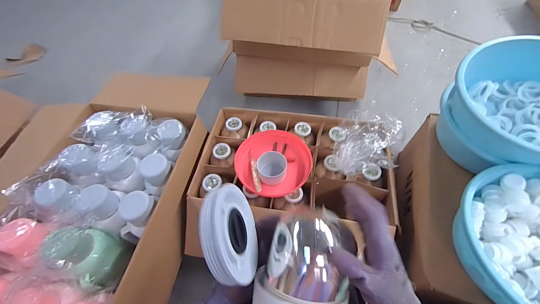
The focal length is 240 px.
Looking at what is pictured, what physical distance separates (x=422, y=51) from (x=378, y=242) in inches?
63.31

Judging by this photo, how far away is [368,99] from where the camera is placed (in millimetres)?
1238

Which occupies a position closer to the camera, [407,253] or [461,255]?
[461,255]

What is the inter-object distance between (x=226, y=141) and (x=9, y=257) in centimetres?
64.1

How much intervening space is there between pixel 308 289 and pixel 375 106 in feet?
3.618

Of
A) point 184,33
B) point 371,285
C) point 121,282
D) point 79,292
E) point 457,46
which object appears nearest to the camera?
point 371,285

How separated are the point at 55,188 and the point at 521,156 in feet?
3.989

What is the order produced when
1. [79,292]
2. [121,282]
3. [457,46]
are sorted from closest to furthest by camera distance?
[121,282] → [79,292] → [457,46]

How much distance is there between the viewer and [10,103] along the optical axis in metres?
0.954

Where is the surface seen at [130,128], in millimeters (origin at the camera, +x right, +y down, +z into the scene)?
(-461, -77, 810)

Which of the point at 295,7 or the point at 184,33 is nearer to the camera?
the point at 295,7

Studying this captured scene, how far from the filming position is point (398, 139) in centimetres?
70.1

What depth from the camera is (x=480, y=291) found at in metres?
0.547

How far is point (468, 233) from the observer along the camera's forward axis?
0.517m

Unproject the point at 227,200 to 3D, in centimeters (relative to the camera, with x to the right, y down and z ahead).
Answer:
(-5.6, 6.5, 32.7)

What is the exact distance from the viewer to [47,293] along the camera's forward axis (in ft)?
1.772

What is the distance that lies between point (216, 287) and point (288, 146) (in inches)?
20.20

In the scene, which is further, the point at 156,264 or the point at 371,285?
the point at 156,264

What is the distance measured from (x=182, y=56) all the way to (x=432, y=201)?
4.942 feet

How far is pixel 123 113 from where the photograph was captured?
0.864 metres

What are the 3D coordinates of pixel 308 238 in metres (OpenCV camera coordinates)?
(0.051, 0.115, 0.326)

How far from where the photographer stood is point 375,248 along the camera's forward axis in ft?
0.920

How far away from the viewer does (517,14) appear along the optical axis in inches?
64.55
